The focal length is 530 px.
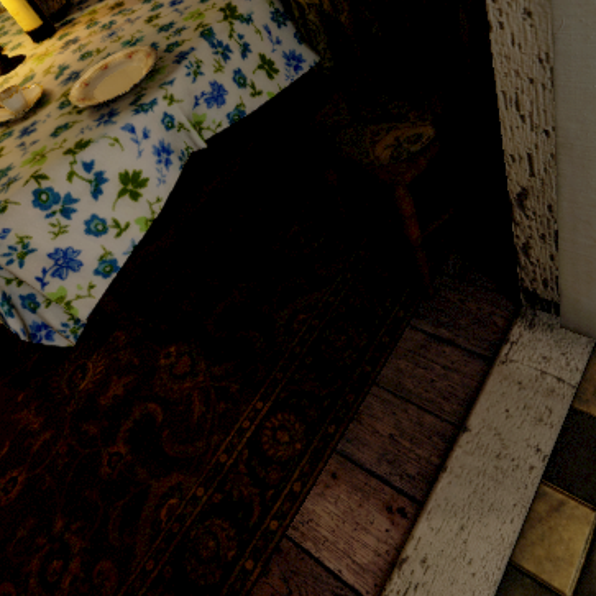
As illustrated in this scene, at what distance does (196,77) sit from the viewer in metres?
1.54

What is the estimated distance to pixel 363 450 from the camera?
162cm

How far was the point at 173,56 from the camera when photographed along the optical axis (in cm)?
158

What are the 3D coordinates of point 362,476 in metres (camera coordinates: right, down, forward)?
(0.19, 0.49, 1.58)

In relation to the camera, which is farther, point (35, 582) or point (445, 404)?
point (35, 582)

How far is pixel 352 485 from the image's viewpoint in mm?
1584

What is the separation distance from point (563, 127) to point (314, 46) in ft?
3.83

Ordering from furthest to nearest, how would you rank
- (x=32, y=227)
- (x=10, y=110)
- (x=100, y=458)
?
(x=100, y=458) → (x=10, y=110) → (x=32, y=227)

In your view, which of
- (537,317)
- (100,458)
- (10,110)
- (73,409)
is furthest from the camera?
(73,409)

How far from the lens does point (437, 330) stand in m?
1.73

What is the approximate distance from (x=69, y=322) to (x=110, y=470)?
1.95ft

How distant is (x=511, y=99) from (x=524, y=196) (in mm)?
290

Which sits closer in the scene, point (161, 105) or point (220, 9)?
point (161, 105)

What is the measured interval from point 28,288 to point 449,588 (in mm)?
1317

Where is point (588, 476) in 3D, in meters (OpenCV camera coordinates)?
(0.74, 0.44, 1.36)

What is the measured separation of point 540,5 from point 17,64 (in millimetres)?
1981

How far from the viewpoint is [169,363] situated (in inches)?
81.4

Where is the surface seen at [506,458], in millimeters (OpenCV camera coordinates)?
(554, 410, 1429)

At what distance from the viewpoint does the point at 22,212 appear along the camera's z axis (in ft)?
4.70

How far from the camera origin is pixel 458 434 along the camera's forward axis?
4.95ft

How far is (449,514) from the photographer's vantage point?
142 cm

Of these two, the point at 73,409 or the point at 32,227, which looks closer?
the point at 32,227

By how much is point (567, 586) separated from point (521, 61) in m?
1.17
